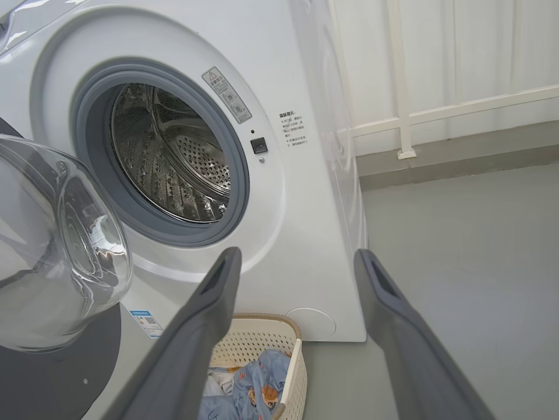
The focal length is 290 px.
Q1. Would the washer at column 294, row 192 be more than 170 millimetres from the camera in this shot?
A1. yep

Q2. Point to the floor.
A2. column 499, row 262

Q3. closer to camera: the spot at column 457, row 67 or the basket?
A3. the basket

Q4. Point to the grey gasket, then give the depth in mm.
A4. column 240, row 174, 446 millimetres

